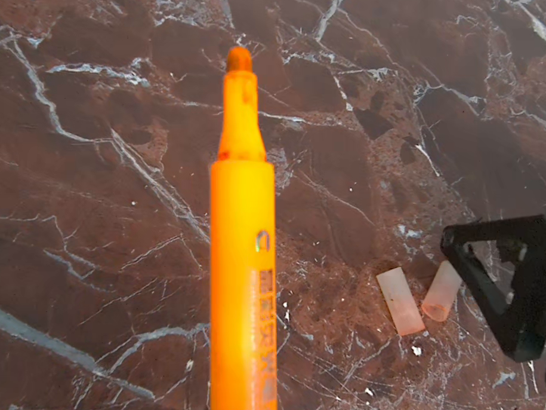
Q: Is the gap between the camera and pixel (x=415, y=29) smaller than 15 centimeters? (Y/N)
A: N
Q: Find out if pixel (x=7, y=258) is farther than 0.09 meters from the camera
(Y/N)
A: Y
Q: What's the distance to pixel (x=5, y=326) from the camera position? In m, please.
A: It's 0.170 meters away.
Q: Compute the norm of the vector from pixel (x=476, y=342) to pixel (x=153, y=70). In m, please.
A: Roughly 0.261 meters.
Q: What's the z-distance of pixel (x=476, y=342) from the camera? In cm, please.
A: It's roughly 26.6 centimeters from the lens.
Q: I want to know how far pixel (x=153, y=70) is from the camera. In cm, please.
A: Maybe 24.7 centimeters.
